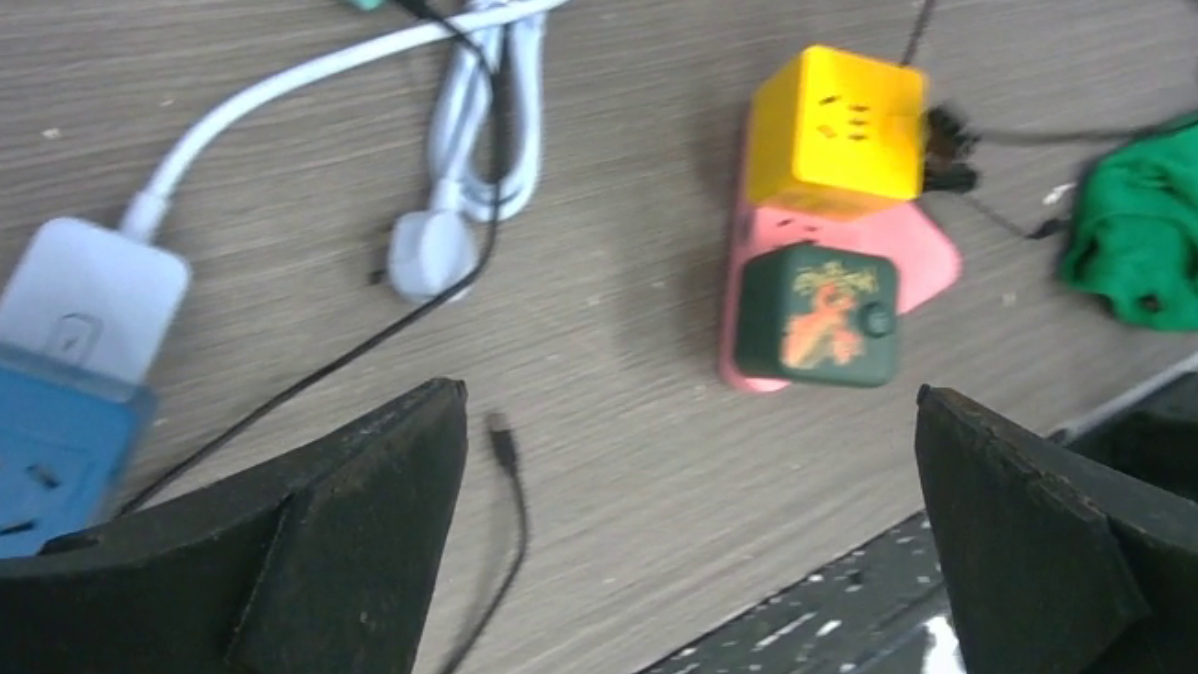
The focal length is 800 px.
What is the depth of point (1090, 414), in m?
0.55
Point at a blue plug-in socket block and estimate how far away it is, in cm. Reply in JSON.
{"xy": [33, 426], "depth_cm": 20.1}
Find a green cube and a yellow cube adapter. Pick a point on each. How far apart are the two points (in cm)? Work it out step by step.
Green cube: at (818, 292), depth ~ 32.6 cm
Yellow cube adapter: at (835, 166), depth ~ 33.3 cm
Difference across the image ~ 5.4 cm
Depth difference = 33.3 - 32.6 = 0.7 cm
Distance = sqrt(difference across the image**2 + depth difference**2) = sqrt(5.4**2 + 0.7**2) = 5.4 cm
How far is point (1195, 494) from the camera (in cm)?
48.4
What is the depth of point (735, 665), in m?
0.40
